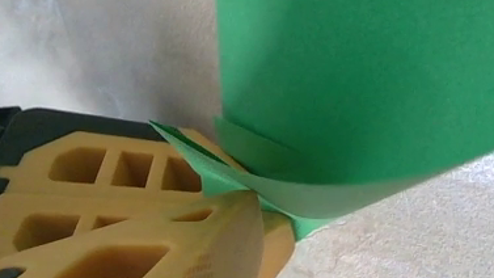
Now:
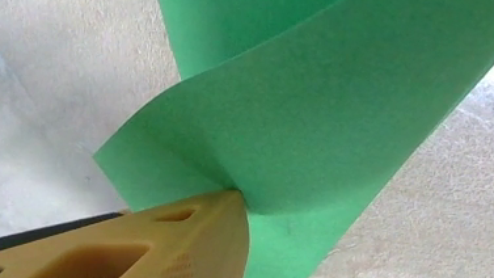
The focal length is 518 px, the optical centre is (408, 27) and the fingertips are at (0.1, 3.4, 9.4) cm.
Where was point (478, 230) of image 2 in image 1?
[470, 215]
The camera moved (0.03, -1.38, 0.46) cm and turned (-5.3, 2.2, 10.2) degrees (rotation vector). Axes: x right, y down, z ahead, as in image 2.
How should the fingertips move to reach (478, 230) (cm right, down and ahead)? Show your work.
Match in image 1: (470, 215)
Lens distortion: small
Without the rotation = (470, 215) rotated by (5.3, -2.2, -10.2) degrees = (476, 150)
Disparity in y = 150 - 230 = -80 px
Pixels from centre = 150 - 27 = 123 px
Depth = (focal length * move down - pixels from centre * move ahead) / disparity = (518 * (-1.38) - 123 * 0.46) / (-80) = (-714.84 - 56.58) / (-80) = -771.42 / (-80) = 9.6 cm
Right of the camera = (x - centre x) * depth / focal length = (478 - 408) * 9.6 / 518 = 1.3 cm
Down from the camera = (y - centre y) * depth / focal length = (230 - 27) * 9.6 / 518 = 3.8 cm
Offset = (right, down, depth) - fingertips = (1.3, 3.8, 9.6) - (0.1, 3.4, 9.4) = (1.2, 0.4, 0.2) cm
Is that point where the fingertips would close? yes
